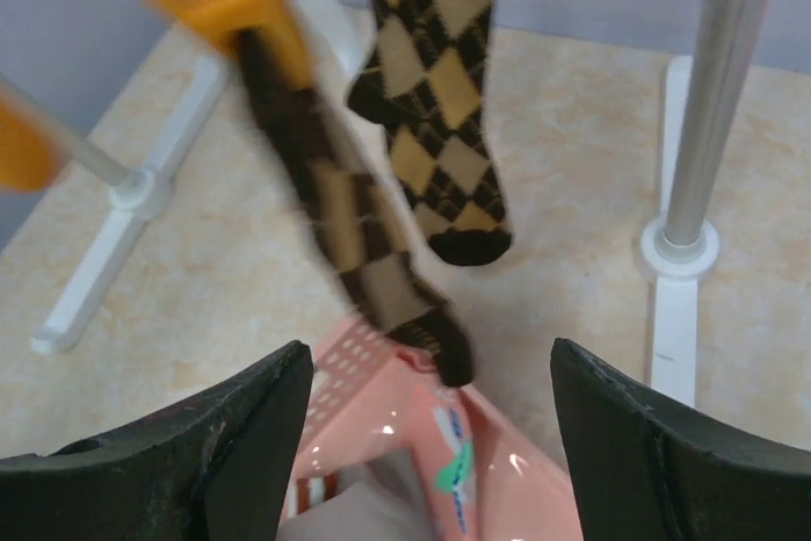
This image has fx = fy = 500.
The pink basket located at (528, 513) sits on which side of the fingers, left or right? Tell me briefly.
Answer:
right
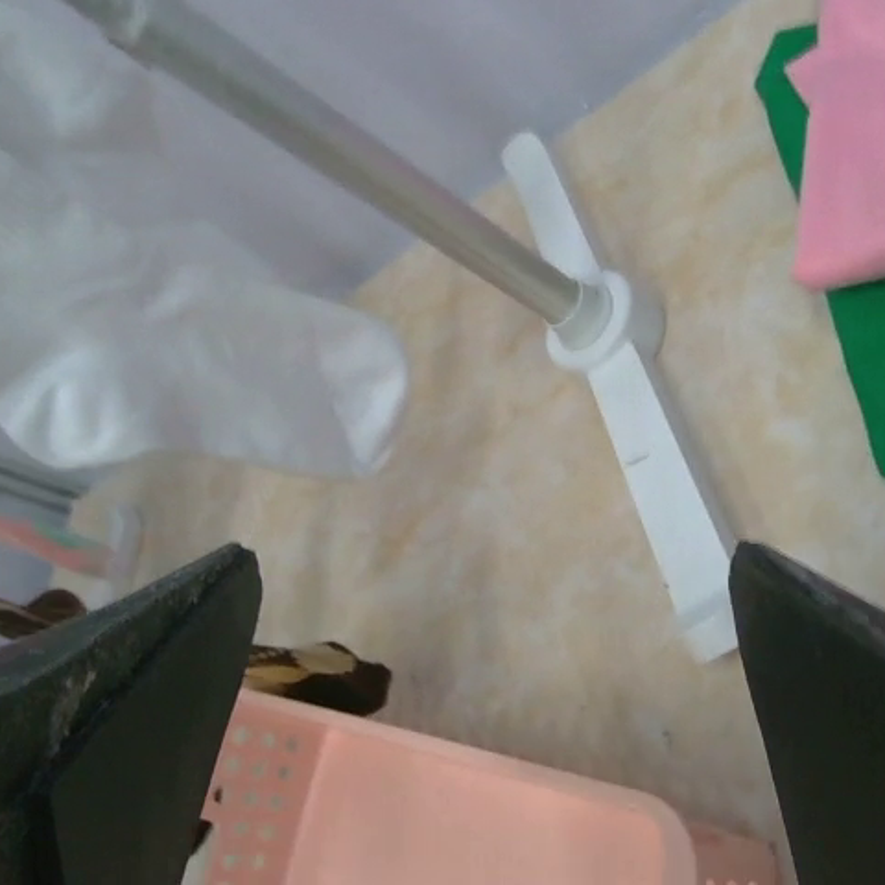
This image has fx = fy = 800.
The pink basket located at (349, 801) sits on which side of the fingers, left or right? Tell me briefly.
Answer:
left
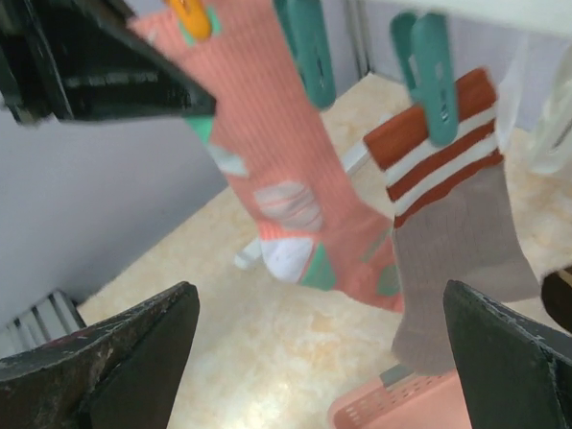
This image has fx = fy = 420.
The pink basket located at (400, 419) sits on which side of the fingers, left or right? Tell me briefly.
Answer:
right
